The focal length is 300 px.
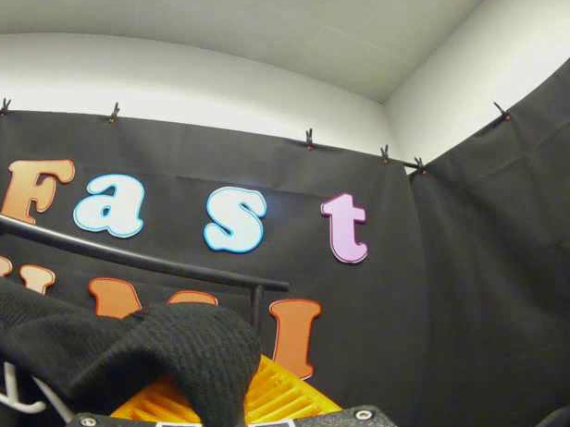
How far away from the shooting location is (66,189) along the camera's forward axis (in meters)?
0.854

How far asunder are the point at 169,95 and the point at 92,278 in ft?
3.310

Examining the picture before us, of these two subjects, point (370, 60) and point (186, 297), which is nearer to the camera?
point (186, 297)

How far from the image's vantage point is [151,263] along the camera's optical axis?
30.3cm

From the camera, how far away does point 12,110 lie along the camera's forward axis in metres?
0.825

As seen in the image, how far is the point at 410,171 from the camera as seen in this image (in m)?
1.358

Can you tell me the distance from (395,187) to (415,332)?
26.60 inches

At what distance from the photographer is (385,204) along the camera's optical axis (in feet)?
3.839

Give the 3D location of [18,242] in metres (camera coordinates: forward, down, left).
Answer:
(0.698, 0.127, 0.880)

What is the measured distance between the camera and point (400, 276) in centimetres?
104.0

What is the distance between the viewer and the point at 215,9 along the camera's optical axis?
1.457 metres

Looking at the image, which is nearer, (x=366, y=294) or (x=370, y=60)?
(x=366, y=294)

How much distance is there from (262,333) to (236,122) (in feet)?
3.367

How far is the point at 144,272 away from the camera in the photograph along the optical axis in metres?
0.809

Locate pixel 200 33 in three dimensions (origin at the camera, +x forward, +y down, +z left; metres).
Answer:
(1.620, -1.398, 0.500)

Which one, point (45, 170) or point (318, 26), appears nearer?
point (45, 170)

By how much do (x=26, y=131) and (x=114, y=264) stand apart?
79.3cm

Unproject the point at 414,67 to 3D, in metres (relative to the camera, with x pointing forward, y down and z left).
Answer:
(1.994, -1.302, -1.139)

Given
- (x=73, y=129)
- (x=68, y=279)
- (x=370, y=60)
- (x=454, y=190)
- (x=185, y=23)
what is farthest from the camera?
(x=370, y=60)

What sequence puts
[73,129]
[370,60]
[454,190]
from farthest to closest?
[370,60], [454,190], [73,129]

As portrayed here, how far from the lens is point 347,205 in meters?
1.114

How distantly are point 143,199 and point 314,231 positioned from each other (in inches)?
23.77

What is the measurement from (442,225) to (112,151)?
135.6 centimetres
